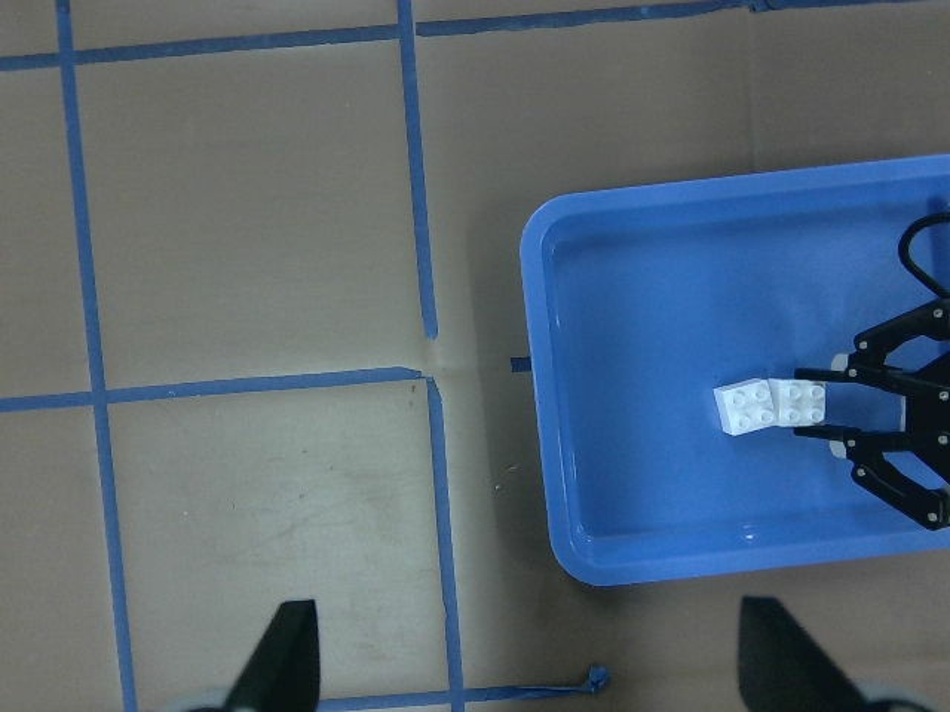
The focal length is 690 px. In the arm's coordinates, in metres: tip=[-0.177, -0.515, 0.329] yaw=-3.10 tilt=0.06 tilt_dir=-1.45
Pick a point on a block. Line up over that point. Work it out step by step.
Block: pixel (747, 408)
Where the gripper would land: (499, 417)
Offset right in the image ~ 0.170 m
Offset up in the image ~ 0.007 m
Image right, in the arm's axes = (cos(yaw), sin(yaw)) = (cos(-3.10), sin(-3.10)) = (-0.999, -0.042)
Image up, in the arm's axes = (-sin(yaw), cos(yaw)) = (0.042, -0.999)
Move = offset right * image right + offset up * image up = 0.170 * (-0.999, -0.042) + 0.007 * (0.042, -0.999) = (-0.170, -0.014) m
Goal = tip + move = (-0.177, -0.515) + (-0.170, -0.014) = (-0.347, -0.529) m
Distance to move = sqrt((-0.170)**2 + (-0.014)**2) = 0.171 m
Lined up already (within 0.02 m)? 0.171 >= 0.02, so no
